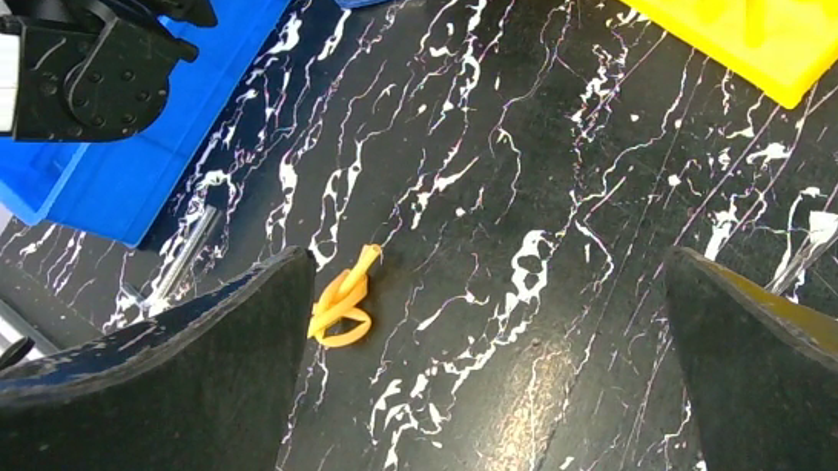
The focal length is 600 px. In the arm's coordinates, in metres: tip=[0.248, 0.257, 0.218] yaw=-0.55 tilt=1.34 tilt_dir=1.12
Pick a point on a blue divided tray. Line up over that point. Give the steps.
Blue divided tray: at (111, 189)
Where the gripper would land: (652, 377)
Offset right in the picture ≈ -0.387 m
Offset up in the picture ≈ 0.157 m
Picture right, in the arm's axes = (cos(yaw), sin(yaw)) = (cos(-0.55), sin(-0.55)) = (0.853, -0.523)
Picture up, in the arm's axes = (-sin(yaw), cos(yaw)) = (0.523, 0.853)
Move = offset right · picture right + offset up · picture up = -0.387 · (0.853, -0.523) + 0.157 · (0.523, 0.853) = (-0.248, 0.336) m
New position = tip + move = (0.248, 0.257) + (-0.248, 0.336) = (0.000, 0.593) m
Length of the move = √((-0.248)² + 0.336²) = 0.418 m
Lined up before moving (within 0.02 m)? 0.418 ≥ 0.02, so no
